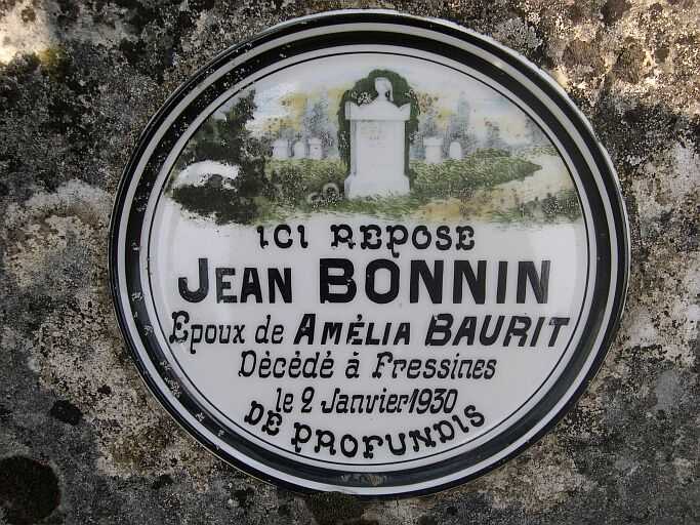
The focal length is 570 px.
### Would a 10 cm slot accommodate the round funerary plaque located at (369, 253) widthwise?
nope

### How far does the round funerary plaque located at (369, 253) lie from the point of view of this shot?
26.5 cm

